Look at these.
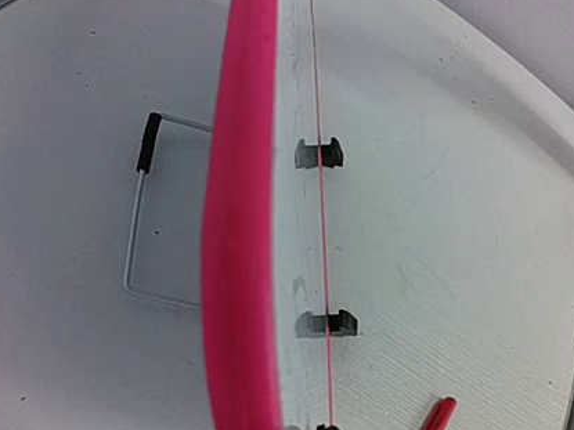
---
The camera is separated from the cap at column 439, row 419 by 33.6 centimetres.
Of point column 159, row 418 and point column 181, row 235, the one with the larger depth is point column 181, row 235.
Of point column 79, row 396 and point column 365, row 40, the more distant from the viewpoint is point column 365, row 40.
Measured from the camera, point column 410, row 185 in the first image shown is 45.2 centimetres away.
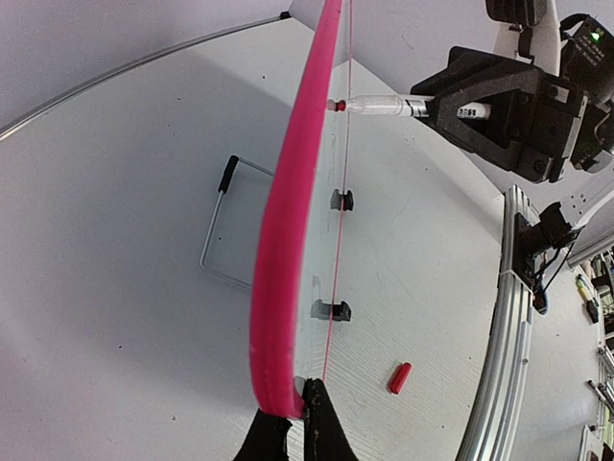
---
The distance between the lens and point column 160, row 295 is 29.4 centimetres.
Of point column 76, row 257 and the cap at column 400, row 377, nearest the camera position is point column 76, row 257.
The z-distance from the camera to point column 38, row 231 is 26.3 centimetres.
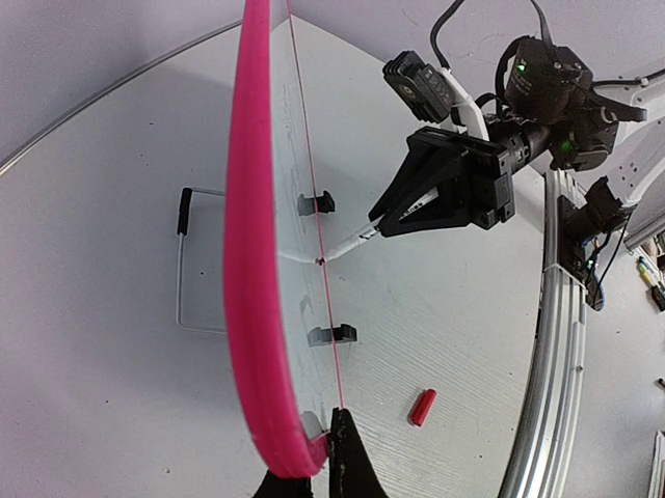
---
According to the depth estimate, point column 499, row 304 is 44.0 centimetres from the camera.
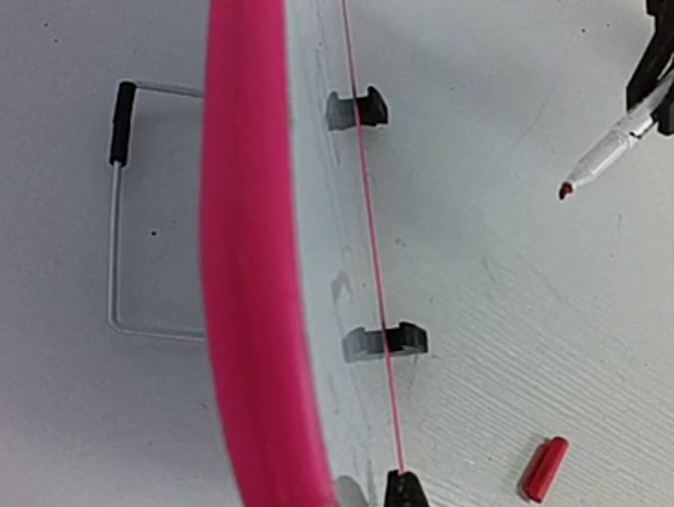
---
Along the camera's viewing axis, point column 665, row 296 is 42.8 centimetres out.
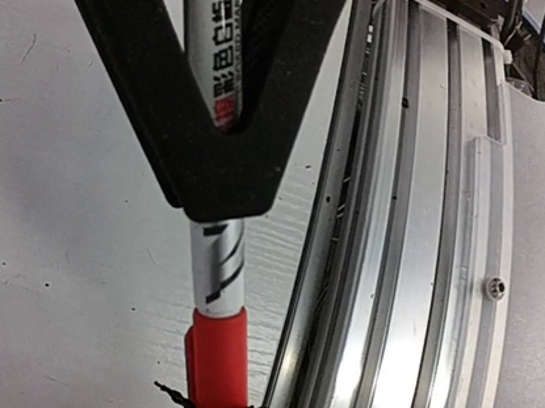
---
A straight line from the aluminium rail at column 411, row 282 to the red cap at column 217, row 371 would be 12.8 centimetres long.
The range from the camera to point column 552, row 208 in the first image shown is 52.2 centimetres.
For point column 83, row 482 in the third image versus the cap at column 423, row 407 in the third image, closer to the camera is point column 83, row 482 in the third image.
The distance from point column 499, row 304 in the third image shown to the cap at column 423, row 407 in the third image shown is 19.6 centimetres.
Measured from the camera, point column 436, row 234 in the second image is 50.8 centimetres away.
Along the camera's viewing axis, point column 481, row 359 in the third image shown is 38.8 centimetres out.
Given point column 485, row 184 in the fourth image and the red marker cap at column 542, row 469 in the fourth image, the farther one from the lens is point column 485, row 184 in the fourth image.
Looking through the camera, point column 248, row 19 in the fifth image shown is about 7.7 centimetres away.
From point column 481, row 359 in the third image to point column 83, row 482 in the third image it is 44.1 centimetres.
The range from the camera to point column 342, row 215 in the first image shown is 40.7 centimetres.
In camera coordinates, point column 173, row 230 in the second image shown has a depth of 33.2 centimetres.
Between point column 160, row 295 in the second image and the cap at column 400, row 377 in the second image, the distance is 28.3 centimetres.
